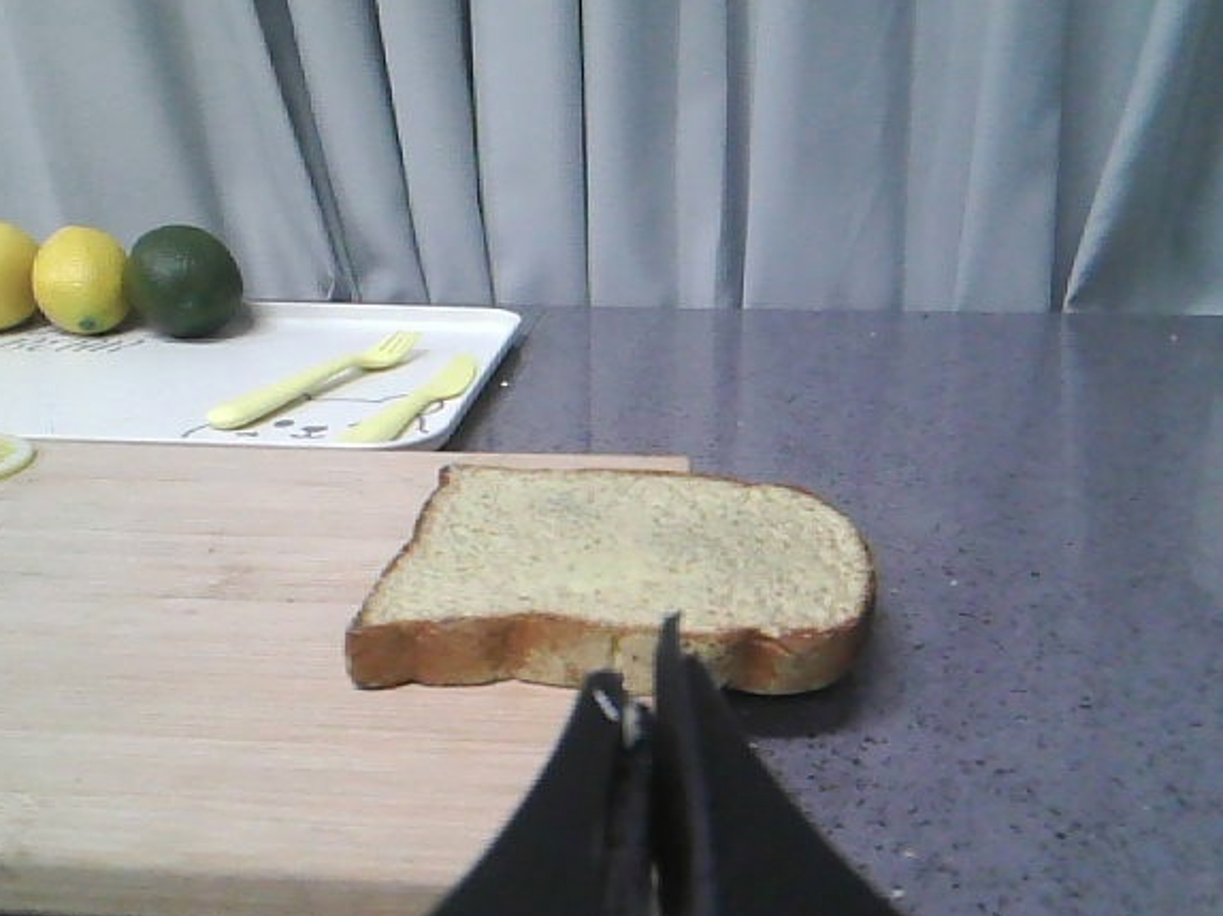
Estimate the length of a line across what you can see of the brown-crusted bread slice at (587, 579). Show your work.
Actual size ≈ 14.1 cm
Endpoints: (379, 575), (873, 586)
Size in pixels = sqrt((873 - 379)^2 + (586 - 575)^2) = 494 px
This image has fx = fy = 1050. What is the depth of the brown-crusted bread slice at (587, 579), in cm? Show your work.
Depth = focal length * actual size / size in pixels = 1050 * 14.1 / 494 = 30.0 cm
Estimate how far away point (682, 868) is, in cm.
8.0
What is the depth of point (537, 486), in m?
0.358
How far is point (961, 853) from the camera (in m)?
0.243
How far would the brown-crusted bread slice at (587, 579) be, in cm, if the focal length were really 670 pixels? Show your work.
Depth = focal length * actual size / size in pixels = 670 * 14.1 / 494 = 19.1 cm
